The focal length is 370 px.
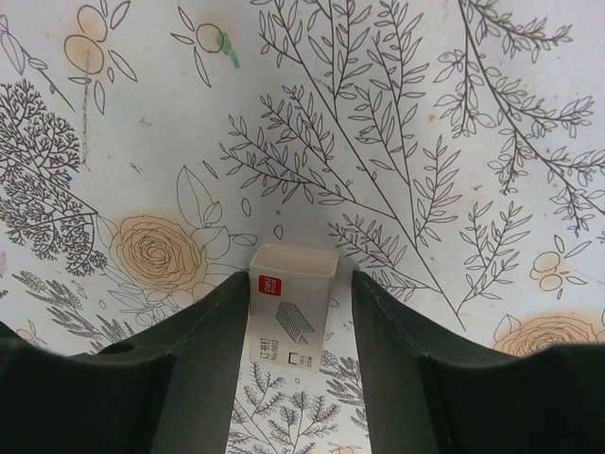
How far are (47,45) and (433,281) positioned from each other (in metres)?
0.16

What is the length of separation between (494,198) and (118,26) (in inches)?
5.23

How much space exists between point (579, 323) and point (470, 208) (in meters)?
0.07

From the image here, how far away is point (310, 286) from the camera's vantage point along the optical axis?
133 mm

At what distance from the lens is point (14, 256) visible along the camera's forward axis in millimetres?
166

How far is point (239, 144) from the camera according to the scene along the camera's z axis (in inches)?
4.99

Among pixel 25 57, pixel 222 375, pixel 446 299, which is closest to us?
pixel 222 375

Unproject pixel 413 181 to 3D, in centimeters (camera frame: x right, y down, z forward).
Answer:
(3.8, -1.7, 12.7)

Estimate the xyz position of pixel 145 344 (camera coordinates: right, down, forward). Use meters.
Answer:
(-0.032, 0.023, 0.075)

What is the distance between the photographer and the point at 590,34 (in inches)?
3.93

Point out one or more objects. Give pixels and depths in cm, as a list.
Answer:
- small white staple box (291, 305): 13.9 cm

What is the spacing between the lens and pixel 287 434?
217mm

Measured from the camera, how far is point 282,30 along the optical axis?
10.7 centimetres

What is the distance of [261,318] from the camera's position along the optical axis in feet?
0.48

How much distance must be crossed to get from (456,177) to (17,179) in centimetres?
16.5

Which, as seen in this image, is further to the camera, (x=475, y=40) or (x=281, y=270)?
(x=281, y=270)

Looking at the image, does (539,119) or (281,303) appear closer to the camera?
(539,119)

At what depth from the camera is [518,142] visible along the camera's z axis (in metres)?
0.12
